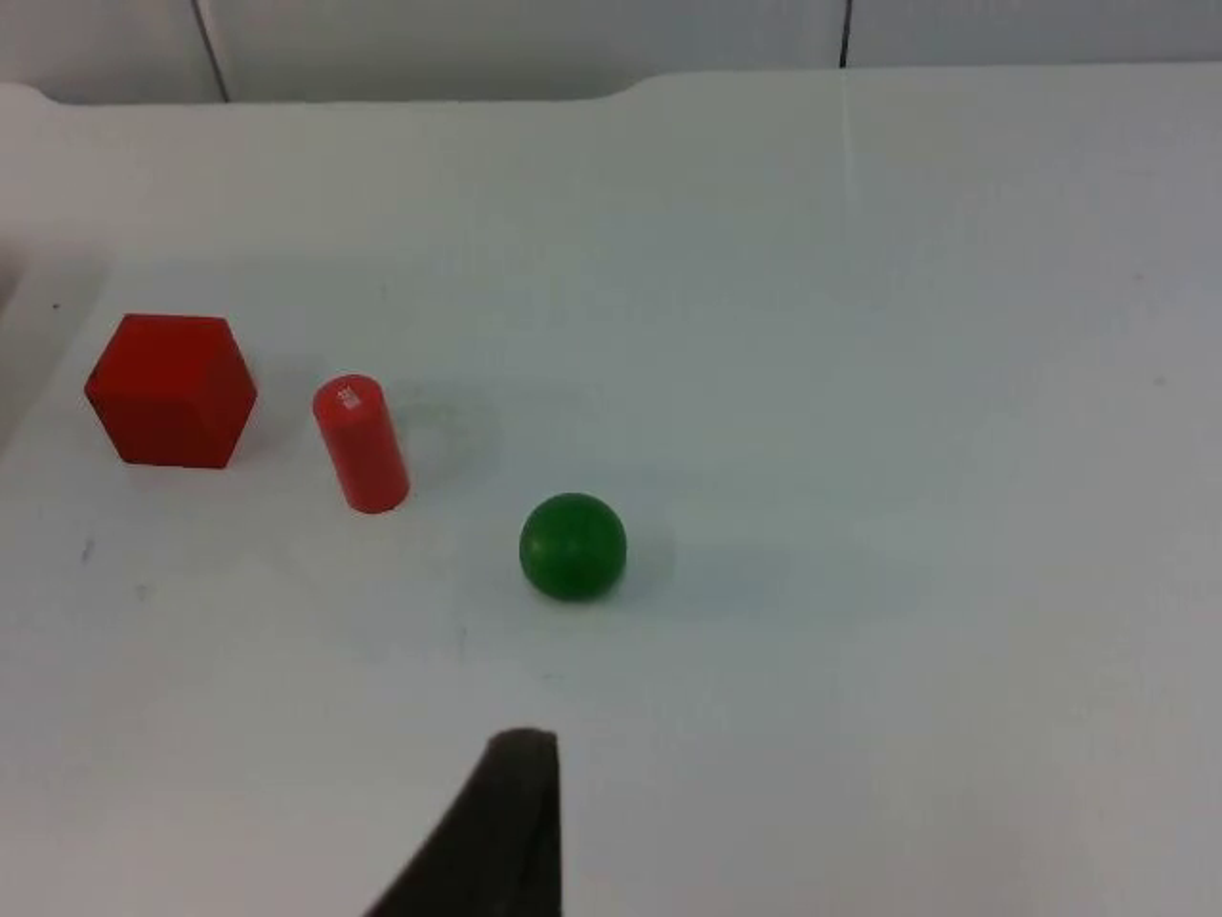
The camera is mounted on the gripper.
The estimated width of the ball is 4.3 cm.
